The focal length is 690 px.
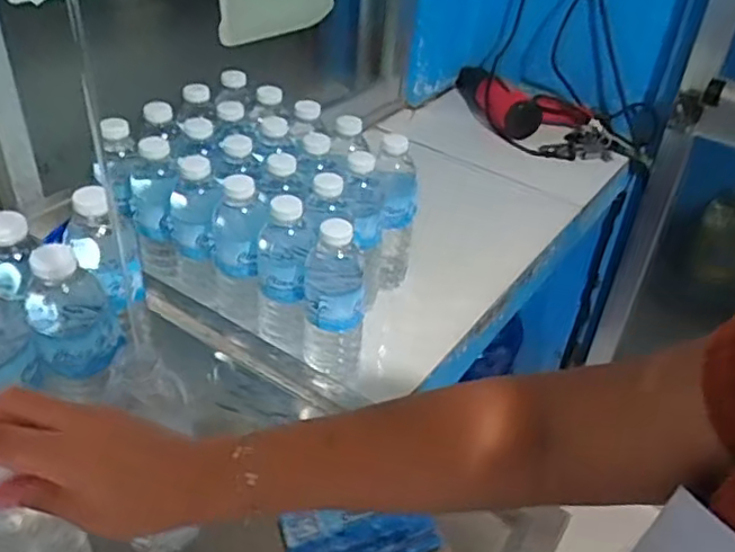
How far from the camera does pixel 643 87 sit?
1226mm

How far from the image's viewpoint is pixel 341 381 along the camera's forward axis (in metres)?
0.712

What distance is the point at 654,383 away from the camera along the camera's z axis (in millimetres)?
351

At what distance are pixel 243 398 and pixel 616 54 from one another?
0.943 metres

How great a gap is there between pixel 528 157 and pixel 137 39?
0.659 meters

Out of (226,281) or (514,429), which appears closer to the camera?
(514,429)

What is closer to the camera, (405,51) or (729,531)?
(729,531)

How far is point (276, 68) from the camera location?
3.737ft

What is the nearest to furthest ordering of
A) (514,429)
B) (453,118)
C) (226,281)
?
(514,429) → (226,281) → (453,118)

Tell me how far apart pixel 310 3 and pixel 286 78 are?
0.472ft

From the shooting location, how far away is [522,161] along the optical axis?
119.1cm

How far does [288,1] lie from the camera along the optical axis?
105.9cm

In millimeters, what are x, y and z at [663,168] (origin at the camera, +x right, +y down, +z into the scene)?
(544, -197, 1239)

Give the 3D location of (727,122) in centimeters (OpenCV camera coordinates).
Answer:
(58.4, -24.9, 108.9)

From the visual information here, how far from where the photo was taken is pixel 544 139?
4.088ft

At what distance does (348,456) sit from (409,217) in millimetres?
470

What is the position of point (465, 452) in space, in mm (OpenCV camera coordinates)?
(59, 106, 412)

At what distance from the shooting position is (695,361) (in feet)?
1.098

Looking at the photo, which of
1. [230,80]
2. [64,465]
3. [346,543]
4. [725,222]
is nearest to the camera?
[64,465]

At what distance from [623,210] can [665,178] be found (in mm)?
96

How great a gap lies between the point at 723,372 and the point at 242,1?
95.5cm

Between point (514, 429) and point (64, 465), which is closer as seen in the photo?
point (64, 465)

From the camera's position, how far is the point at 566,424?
39.0 centimetres
